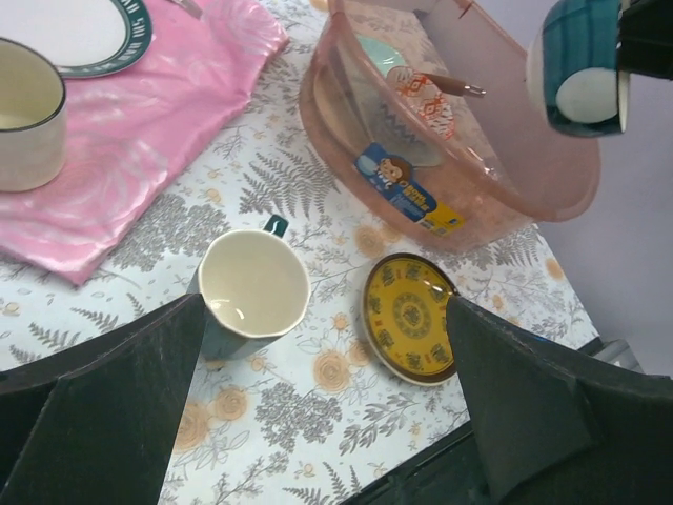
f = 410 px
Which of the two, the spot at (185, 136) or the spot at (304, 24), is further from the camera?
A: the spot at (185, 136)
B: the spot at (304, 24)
B

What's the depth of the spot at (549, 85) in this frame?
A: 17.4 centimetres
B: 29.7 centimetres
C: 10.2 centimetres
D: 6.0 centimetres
B

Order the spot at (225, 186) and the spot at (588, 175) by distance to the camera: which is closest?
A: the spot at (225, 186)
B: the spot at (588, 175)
A

